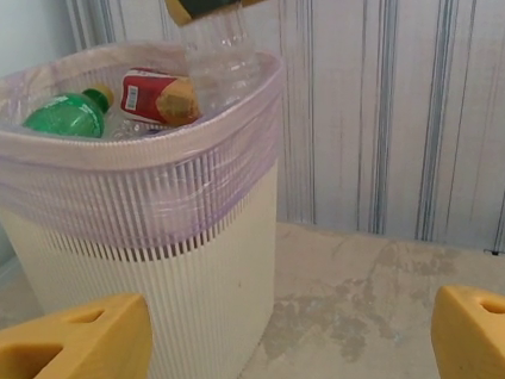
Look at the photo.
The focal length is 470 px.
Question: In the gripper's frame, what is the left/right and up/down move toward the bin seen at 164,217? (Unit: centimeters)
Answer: 8.6cm to the left, then 12.2cm down

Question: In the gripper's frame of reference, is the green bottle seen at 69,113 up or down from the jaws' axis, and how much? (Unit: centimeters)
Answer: 9.7cm down

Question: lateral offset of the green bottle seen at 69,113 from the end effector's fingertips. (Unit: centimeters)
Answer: 20.4cm to the left

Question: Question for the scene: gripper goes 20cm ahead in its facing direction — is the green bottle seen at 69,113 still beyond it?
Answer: yes

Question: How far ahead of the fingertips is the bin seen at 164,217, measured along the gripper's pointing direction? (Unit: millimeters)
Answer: roughly 201mm

